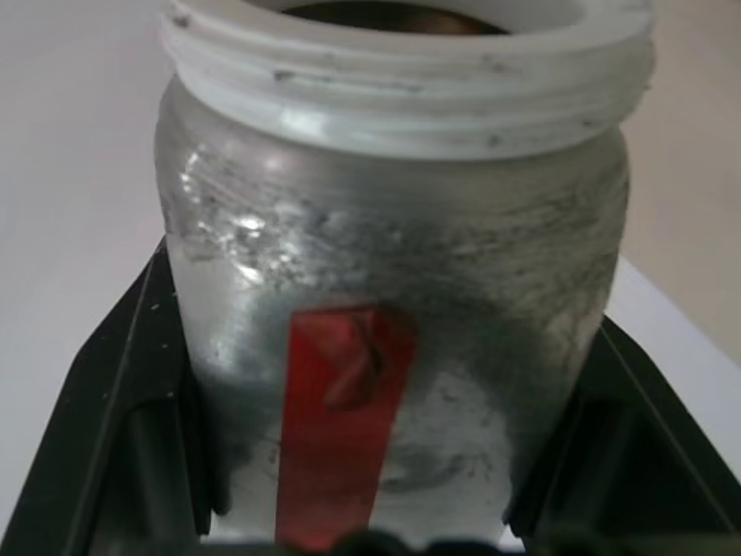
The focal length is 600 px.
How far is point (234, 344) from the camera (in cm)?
5.7
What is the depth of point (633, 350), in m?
0.067
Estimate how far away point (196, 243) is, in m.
0.057
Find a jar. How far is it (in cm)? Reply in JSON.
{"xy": [347, 281], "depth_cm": 5.3}
